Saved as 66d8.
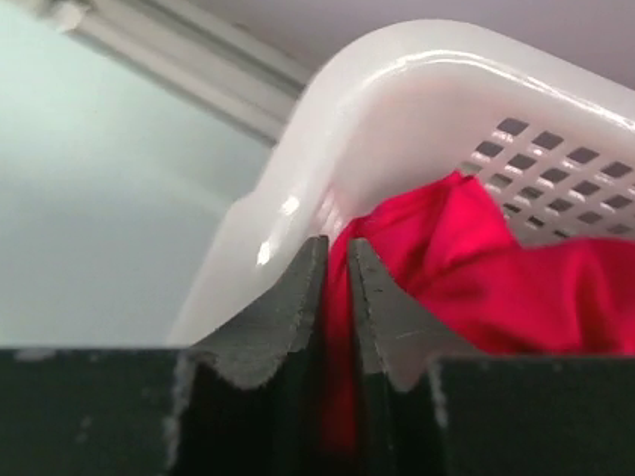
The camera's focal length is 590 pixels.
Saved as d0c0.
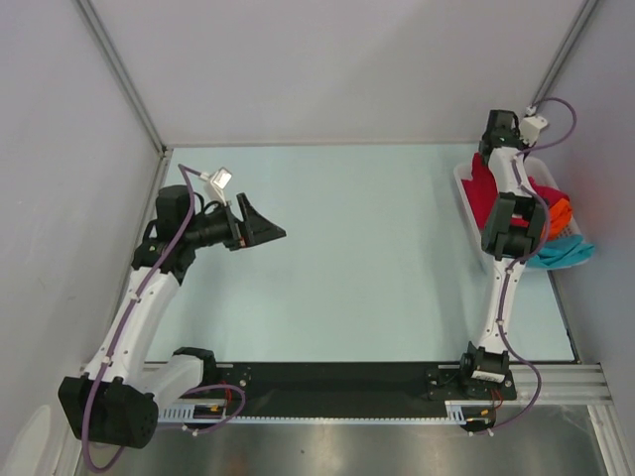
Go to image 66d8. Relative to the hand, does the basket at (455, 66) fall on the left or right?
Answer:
right
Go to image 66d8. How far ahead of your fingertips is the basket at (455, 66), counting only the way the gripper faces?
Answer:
1.5 in
